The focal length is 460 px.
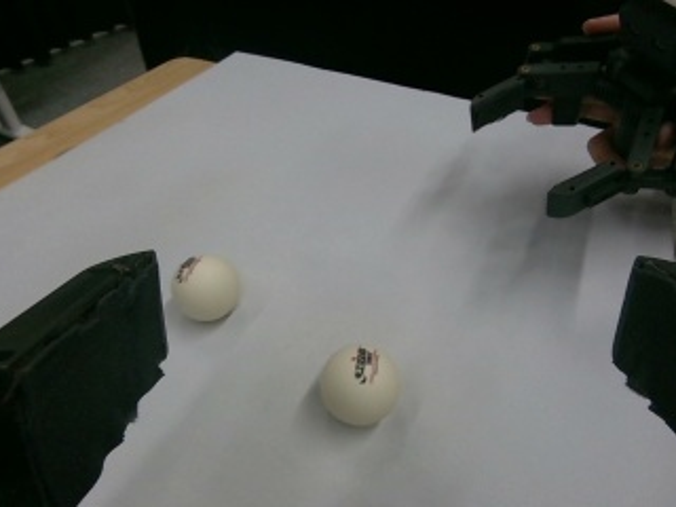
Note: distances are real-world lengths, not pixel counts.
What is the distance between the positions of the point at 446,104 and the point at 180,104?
0.28m

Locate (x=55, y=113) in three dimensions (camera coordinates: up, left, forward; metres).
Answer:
(0.500, 1.003, 1.640)

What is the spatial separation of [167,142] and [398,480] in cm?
35.4

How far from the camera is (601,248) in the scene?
331mm

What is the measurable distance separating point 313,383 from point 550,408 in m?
0.13

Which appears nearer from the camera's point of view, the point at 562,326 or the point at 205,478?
the point at 205,478

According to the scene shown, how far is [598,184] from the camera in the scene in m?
0.25

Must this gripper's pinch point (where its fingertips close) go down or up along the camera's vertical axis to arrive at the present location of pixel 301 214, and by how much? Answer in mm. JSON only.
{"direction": "up", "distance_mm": 38}

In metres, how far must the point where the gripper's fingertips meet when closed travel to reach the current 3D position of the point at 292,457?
0.15

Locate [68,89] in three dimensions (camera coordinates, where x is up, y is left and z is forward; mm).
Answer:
(630, 1036, 1773)

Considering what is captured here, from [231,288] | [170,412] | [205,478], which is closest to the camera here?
[205,478]

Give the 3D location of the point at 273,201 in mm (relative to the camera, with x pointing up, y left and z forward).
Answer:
(42, 52, 370)

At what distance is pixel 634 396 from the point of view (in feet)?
0.82

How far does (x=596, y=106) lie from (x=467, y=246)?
127 mm

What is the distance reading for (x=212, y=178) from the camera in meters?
0.39

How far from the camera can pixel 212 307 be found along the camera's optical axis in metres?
0.27

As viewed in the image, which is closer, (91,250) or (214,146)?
(91,250)

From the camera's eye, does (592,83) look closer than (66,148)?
Yes

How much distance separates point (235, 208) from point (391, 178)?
0.437 ft

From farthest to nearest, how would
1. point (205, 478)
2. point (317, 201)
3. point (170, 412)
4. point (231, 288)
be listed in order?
point (317, 201) → point (231, 288) → point (170, 412) → point (205, 478)

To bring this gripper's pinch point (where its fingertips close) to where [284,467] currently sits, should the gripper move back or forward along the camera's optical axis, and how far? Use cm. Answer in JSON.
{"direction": "forward", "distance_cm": 10.9}

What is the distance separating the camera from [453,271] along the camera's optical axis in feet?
1.04

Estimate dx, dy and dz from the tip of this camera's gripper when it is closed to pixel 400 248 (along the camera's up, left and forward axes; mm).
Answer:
(11, -33, 219)

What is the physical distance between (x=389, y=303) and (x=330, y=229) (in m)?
0.08

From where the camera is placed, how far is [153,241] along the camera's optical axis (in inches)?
13.18

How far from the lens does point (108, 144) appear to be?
42.7 centimetres

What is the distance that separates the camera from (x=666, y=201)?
370 millimetres
